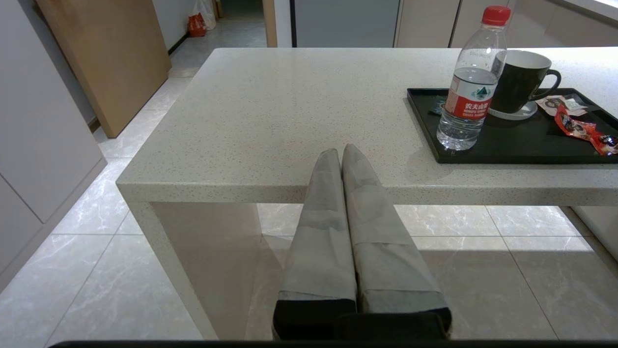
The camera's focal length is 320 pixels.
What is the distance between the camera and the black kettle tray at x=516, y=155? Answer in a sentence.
The estimated depth of the black kettle tray at x=516, y=155 from the camera is 53 centimeters.
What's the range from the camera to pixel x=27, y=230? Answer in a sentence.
The camera depth at pixel x=27, y=230 is 140 centimeters.
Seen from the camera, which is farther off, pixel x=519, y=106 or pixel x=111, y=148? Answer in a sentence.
Measured from the camera, the farther of pixel x=519, y=106 and pixel x=111, y=148 is pixel x=111, y=148.
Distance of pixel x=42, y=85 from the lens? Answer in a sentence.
Pixel x=42, y=85 has a depth from the camera of 147 centimeters.
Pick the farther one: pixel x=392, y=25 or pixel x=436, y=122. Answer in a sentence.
Seen from the camera, of pixel x=392, y=25 and pixel x=436, y=122 the further one is pixel x=392, y=25.
